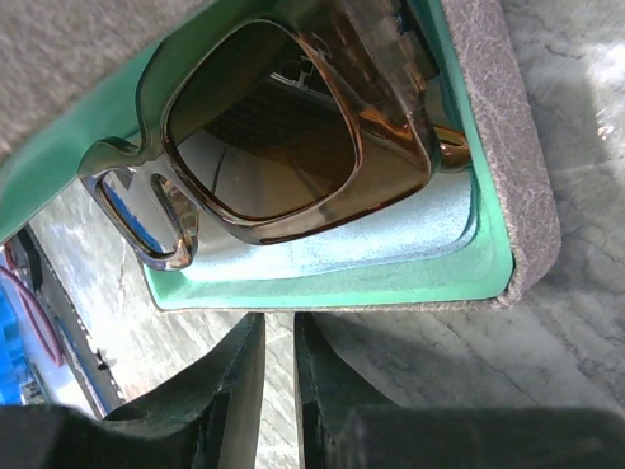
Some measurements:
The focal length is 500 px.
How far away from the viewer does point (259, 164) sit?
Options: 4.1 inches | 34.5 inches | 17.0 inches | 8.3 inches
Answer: 4.1 inches
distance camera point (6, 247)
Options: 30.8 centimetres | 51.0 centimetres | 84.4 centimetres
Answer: 51.0 centimetres
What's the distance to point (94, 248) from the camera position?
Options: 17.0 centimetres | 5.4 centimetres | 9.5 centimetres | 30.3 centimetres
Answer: 30.3 centimetres
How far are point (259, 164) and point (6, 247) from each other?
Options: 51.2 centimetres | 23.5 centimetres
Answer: 51.2 centimetres
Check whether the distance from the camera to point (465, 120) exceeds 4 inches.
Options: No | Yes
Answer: No
